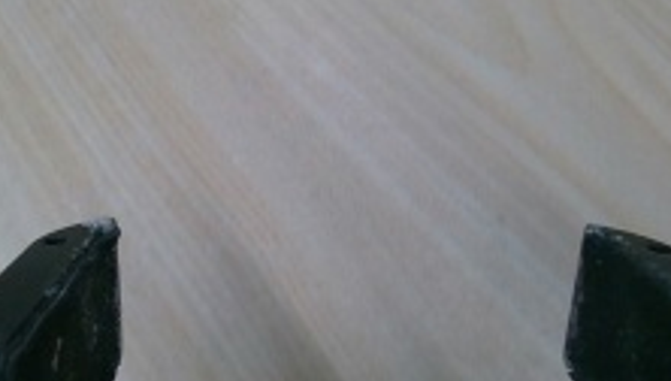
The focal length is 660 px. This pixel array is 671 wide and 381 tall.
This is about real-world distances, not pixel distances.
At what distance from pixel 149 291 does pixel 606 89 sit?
122 millimetres

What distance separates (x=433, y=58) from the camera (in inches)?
6.77

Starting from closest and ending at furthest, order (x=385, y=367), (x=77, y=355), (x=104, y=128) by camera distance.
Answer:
(x=77, y=355) → (x=385, y=367) → (x=104, y=128)

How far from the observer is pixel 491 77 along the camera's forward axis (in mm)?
171

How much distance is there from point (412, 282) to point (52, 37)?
113 mm

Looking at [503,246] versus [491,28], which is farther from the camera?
[491,28]

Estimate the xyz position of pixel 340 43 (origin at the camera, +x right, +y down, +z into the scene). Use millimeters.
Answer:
(1, -38, 173)

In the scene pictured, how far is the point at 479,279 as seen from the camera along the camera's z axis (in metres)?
0.149

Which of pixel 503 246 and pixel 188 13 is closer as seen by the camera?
pixel 503 246

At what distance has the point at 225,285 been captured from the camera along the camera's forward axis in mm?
146

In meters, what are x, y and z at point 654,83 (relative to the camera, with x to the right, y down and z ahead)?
(0.079, -0.027, 0.172)

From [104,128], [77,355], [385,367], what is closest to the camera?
[77,355]

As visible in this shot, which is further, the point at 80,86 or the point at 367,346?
the point at 80,86

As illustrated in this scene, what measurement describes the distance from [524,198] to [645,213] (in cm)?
2.8

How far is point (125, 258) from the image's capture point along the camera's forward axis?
0.148 m

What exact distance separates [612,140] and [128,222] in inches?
4.63

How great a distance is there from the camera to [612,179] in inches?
6.34

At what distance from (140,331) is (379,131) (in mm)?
73

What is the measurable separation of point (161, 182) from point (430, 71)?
0.073 m

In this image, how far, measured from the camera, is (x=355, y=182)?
0.157 metres

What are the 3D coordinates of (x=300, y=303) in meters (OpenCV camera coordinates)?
(-0.008, 0.025, 0.145)

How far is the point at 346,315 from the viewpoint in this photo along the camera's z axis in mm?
144

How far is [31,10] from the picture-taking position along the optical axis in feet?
0.571
